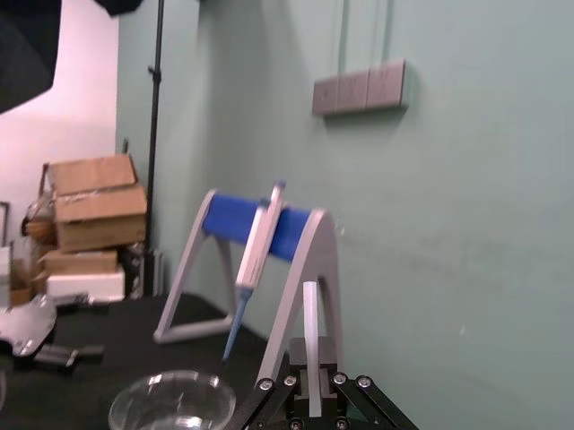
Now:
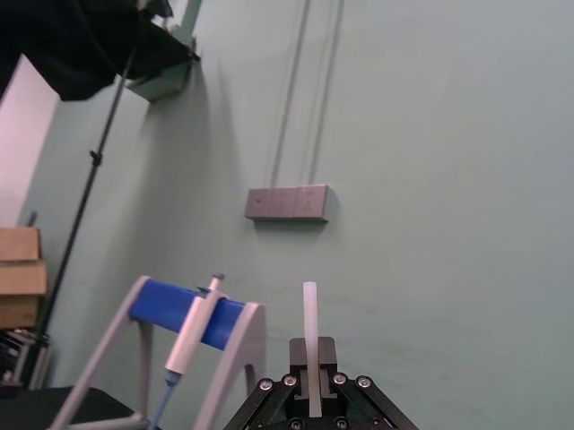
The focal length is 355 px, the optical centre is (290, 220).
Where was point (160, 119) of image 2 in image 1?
[214, 20]
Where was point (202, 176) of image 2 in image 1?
[264, 76]
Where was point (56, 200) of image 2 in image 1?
[139, 124]
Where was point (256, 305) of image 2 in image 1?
[321, 213]
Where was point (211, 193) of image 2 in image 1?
[275, 93]
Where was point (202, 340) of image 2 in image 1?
[269, 253]
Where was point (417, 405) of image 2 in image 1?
[520, 307]
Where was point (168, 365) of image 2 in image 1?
[238, 281]
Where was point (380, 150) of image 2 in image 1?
out of view
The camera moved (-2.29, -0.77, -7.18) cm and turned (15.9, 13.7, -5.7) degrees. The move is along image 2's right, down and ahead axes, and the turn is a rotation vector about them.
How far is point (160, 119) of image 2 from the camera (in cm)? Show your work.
In image 1: (214, 20)
Lens distortion: small
Corrected for the turn = (214, 20) rotated by (-15.9, -13.7, 5.7) degrees = (148, 116)
Shift in x = 148 - 160 = -12 px
Pixels from centre = 148 - 290 = -142 px
Depth = (focal length * move right - pixels from centre * move ahead) / shift = (355 * (-2.29) - (-142) * (-7.18)) / (-12) = (-812.95 - 1019.56) / (-12) = -1832.51 / (-12) = 152.7 cm
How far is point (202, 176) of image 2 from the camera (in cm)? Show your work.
In image 1: (264, 76)
Lens distortion: small
Corrected for the turn = (264, 76) rotated by (-15.9, -13.7, 5.7) degrees = (190, 172)
Shift in x = 190 - 202 = -12 px
Pixels from centre = 190 - 290 = -100 px
Depth = (focal length * move right - pixels from centre * move ahead) / shift = (355 * (-2.29) - (-100) * (-7.18)) / (-12) = (-812.95 - 718) / (-12) = -1530.95 / (-12) = 127.6 cm
